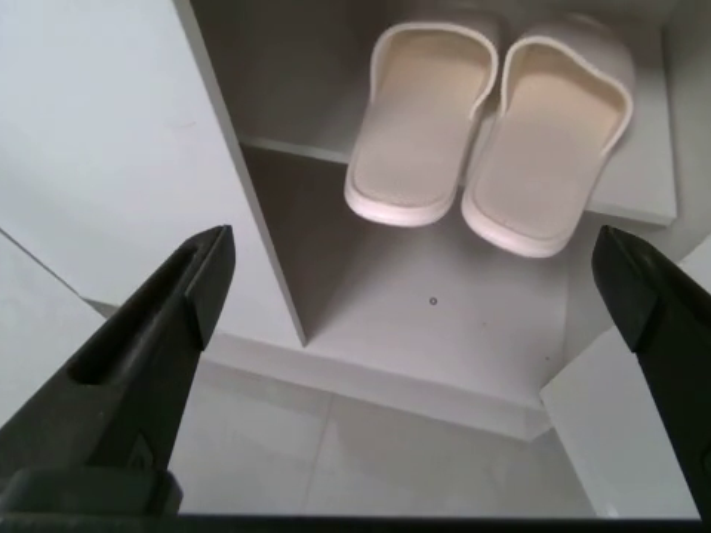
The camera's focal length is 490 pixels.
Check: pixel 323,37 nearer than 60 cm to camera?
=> Yep.
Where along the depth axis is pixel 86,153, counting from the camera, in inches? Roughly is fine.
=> 13
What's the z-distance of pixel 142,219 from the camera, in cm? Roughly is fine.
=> 39
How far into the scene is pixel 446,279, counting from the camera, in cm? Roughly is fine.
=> 58
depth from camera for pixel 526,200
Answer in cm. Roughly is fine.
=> 33
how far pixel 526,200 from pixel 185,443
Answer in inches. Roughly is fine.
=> 22
